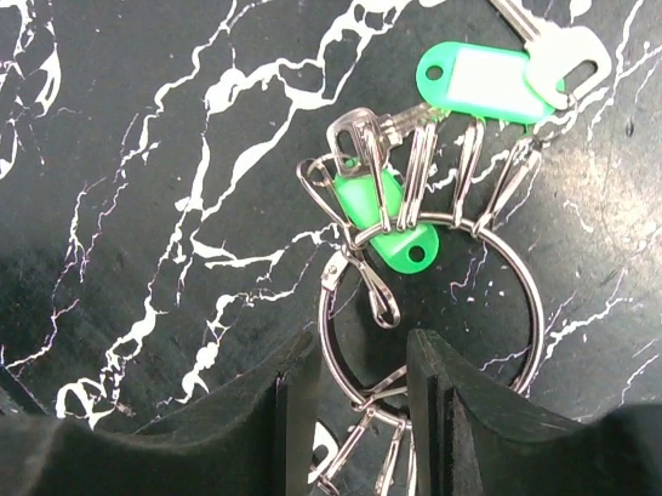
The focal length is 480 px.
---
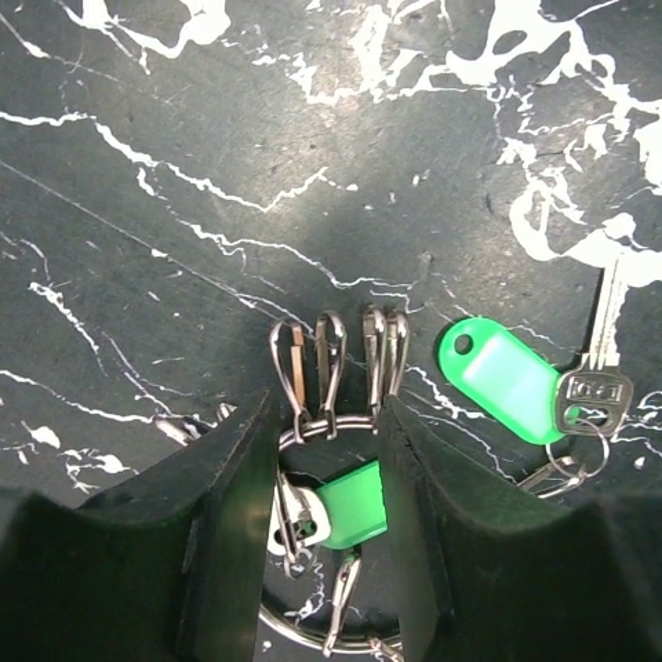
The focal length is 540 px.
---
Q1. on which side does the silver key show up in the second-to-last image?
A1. right

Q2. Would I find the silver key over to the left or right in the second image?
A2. right

